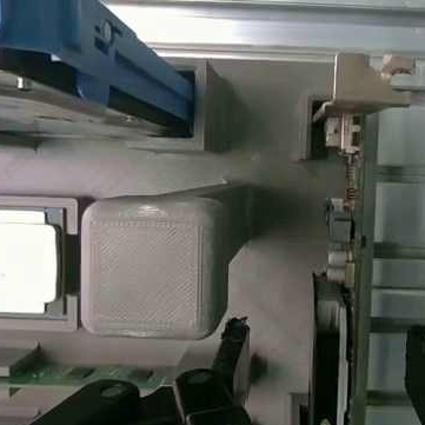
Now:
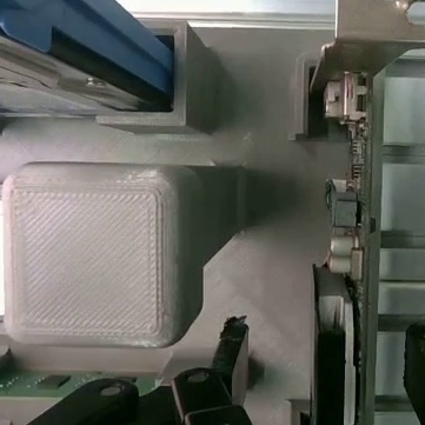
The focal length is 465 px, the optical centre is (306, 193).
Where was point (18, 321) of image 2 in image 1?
[93, 318]
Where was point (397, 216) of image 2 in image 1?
[389, 229]
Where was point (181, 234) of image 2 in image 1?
[215, 255]
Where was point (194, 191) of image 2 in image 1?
[224, 219]
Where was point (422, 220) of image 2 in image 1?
[411, 233]
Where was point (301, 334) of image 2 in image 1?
[302, 335]
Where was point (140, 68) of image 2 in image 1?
[168, 104]
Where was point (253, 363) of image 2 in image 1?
[257, 359]
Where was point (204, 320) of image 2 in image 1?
hidden
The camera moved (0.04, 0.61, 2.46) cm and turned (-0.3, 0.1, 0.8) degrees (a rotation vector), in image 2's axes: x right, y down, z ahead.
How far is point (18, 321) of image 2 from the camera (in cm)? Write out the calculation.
Match in image 1: (93, 318)
Lens distortion: small
Corrected for the turn = (93, 318) rotated by (0.3, -0.1, -0.8) degrees = (94, 318)
Shift in x = 94 - 18 = 76 px
Pixels from centre = 94 - 306 = -212 px
Depth = (focal length * move right - pixels from centre * move ahead) / shift = (465 * 0.04 - (-212) * 2.46) / 76 = (18.6 - (-521.52)) / 76 = 540.12 / 76 = 7.1 cm
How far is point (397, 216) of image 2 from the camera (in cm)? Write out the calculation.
Match in image 1: (389, 229)
Lens distortion: small
Corrected for the turn = (389, 229) rotated by (0.3, -0.1, -0.8) degrees = (389, 225)
Shift in y = 225 - 216 = 9 px, too small to triangulate
Depth by eye: about 21.8 cm
